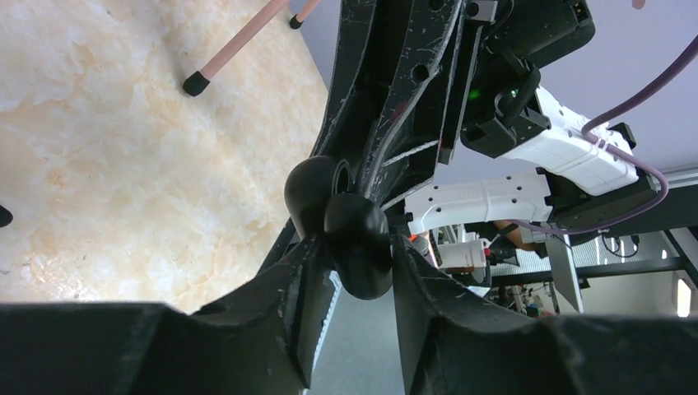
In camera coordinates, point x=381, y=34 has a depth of 18.4 centimetres.
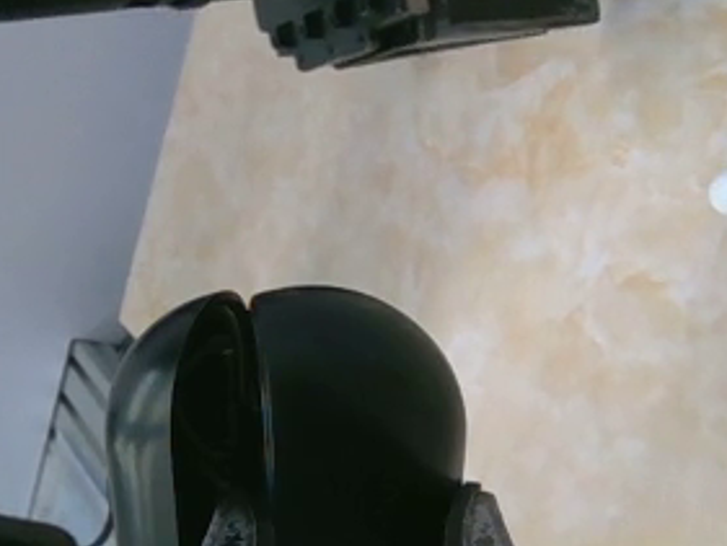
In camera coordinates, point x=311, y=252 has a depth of 56.7 centimetres.
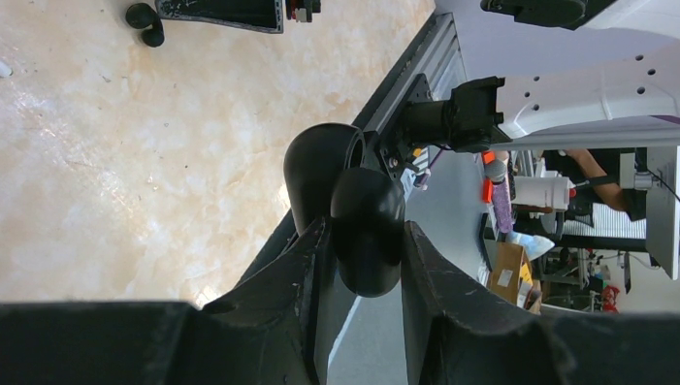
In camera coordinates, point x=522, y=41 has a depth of 75.6 centimetres.
